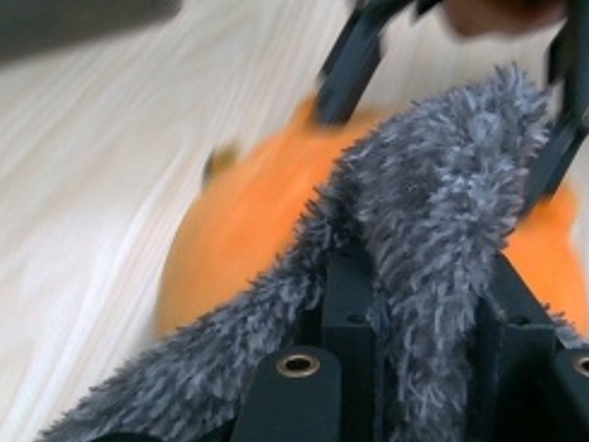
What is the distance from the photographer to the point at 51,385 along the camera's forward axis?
7.55 inches

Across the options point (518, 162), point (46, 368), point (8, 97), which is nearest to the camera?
point (518, 162)

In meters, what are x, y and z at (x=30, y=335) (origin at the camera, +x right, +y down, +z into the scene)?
(-0.095, 0.042, 0.203)

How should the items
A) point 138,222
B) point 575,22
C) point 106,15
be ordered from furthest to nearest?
point 106,15, point 138,222, point 575,22

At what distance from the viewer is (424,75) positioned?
31.7 centimetres

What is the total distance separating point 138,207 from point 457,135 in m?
0.175

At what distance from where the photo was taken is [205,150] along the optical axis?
266 mm

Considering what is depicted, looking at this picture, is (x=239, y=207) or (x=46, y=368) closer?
(x=239, y=207)

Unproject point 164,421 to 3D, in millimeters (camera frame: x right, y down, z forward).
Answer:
(-20, 31, 83)

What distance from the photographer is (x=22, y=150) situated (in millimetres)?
259

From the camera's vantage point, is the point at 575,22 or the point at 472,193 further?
the point at 575,22

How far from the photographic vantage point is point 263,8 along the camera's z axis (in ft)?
1.138

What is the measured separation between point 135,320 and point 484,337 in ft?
0.528

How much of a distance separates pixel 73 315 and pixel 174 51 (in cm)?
16.8

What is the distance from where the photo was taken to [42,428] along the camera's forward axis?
18.3 centimetres

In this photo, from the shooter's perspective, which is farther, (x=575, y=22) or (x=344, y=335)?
(x=575, y=22)

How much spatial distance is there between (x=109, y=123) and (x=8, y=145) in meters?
0.044

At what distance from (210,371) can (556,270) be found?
0.286 ft

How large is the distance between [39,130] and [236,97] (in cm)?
9.5

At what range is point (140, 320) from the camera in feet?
0.684

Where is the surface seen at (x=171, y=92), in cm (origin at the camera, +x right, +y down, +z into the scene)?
(-6.3, -6.8, 29.1)

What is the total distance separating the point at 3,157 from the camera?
25.5 centimetres

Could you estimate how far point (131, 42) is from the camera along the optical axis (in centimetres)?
31.4
